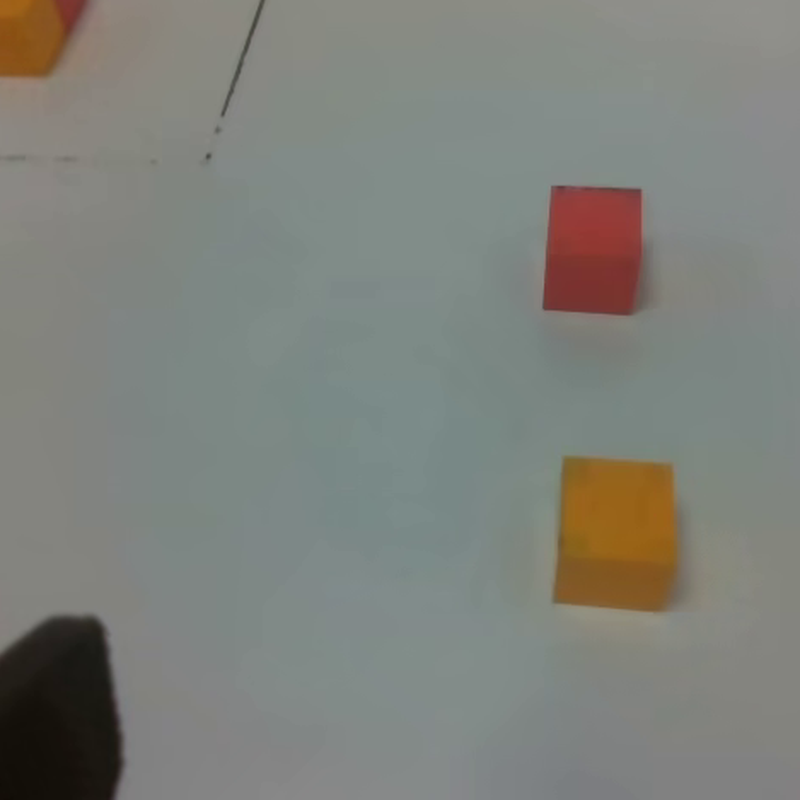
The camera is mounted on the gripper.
How far do the arm's fingertips sit from the red cube at x=592, y=248? (in centimetres) Number only.
33.7
fingertips to the orange cube at x=618, y=531 under 56 centimeters?
yes
